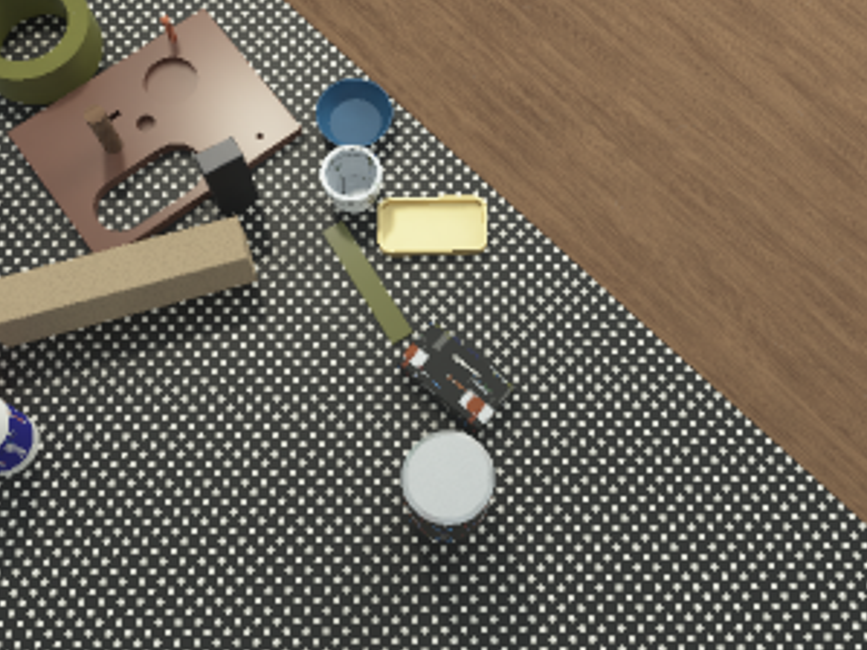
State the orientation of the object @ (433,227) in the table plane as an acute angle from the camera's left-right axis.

1°

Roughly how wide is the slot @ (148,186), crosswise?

5.0 centimetres

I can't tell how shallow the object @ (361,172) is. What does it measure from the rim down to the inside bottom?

4.1 centimetres

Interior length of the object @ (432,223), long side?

8.9 centimetres

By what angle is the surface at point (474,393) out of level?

0°

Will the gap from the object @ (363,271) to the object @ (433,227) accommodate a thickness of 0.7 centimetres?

yes

